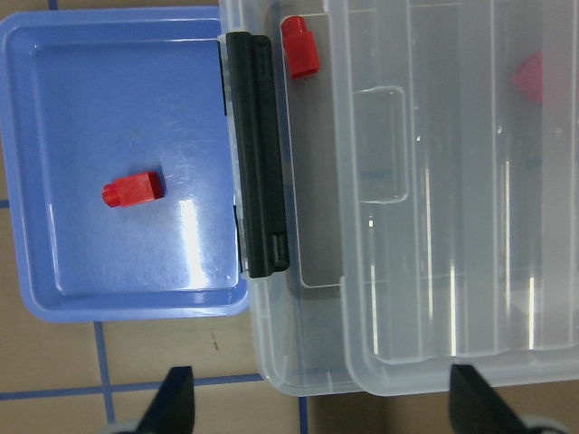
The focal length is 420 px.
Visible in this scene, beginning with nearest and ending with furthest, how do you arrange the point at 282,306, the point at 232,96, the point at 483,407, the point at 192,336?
the point at 483,407 → the point at 232,96 → the point at 282,306 → the point at 192,336

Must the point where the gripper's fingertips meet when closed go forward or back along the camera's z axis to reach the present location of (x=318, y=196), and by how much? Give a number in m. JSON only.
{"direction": "forward", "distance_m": 0.322}

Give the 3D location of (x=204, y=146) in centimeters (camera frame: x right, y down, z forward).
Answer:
(-10.1, -7.9, 47.2)

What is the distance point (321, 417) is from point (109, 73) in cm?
47.5

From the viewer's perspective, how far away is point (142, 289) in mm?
492

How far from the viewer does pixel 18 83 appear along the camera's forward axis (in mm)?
442

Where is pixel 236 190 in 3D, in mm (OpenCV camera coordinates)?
(-43, -20, 315)

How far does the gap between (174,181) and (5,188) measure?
0.19 m

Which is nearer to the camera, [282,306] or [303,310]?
[282,306]

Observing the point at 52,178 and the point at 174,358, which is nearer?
the point at 52,178

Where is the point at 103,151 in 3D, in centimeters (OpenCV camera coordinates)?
(-21.3, -7.3, 46.9)

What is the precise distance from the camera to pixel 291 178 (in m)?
0.48

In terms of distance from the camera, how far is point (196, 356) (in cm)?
50.7

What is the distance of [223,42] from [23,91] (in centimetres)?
28.2

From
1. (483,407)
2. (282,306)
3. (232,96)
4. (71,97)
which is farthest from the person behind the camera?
(71,97)

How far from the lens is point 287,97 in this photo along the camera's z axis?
18.33 inches

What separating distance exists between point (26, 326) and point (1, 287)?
0.178 feet

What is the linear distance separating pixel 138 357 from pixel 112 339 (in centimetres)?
3.8

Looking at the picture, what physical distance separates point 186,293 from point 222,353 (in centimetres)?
8.7

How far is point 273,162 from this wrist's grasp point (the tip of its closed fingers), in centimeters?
18.3

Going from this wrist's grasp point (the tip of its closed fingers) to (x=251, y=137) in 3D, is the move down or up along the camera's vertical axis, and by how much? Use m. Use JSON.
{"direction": "up", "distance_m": 0.115}

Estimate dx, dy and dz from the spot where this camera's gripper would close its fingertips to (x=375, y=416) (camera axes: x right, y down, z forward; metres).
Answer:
(0.091, 0.192, 0.363)

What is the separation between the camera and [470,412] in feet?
0.42

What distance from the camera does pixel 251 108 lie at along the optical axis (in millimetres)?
301

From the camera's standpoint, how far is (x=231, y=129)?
12.18 inches

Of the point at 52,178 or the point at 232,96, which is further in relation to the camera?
the point at 52,178

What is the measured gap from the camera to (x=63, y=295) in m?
0.49
